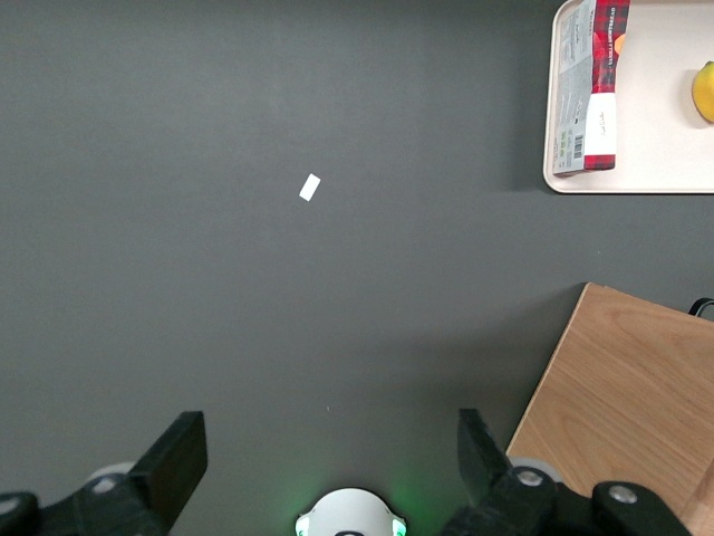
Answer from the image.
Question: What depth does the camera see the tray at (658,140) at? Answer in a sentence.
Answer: The tray at (658,140) sits 63.2 cm from the camera.

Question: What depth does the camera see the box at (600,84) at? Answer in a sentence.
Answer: The box at (600,84) sits 52.0 cm from the camera.

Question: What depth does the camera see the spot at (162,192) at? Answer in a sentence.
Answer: The spot at (162,192) sits 65.1 cm from the camera.

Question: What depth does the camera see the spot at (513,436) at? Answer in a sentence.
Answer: The spot at (513,436) sits 71.2 cm from the camera.

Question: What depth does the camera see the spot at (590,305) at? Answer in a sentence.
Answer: The spot at (590,305) sits 63.7 cm from the camera.

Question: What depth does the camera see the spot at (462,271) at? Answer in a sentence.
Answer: The spot at (462,271) sits 66.8 cm from the camera.

